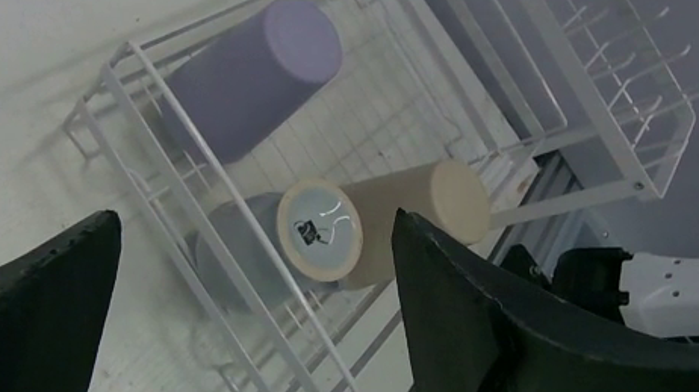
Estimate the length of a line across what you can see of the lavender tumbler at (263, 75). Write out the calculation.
Physical span ≈ 6.9 cm
Edges: (228, 30), (293, 114)
Span in pixels = √((293 - 228)² + (114 - 30)²) = 106 px
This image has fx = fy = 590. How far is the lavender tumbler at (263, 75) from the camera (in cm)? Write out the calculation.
Depth = focal length · physical span / span in pixels = 590 · 6.9 / 106 = 38.4 cm
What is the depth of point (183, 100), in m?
0.426
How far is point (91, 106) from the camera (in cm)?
46.1
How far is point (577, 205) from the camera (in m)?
0.459
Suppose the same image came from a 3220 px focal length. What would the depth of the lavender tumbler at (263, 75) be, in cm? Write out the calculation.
Depth = focal length · physical span / span in pixels = 3220 · 6.9 / 106 = 209.6 cm
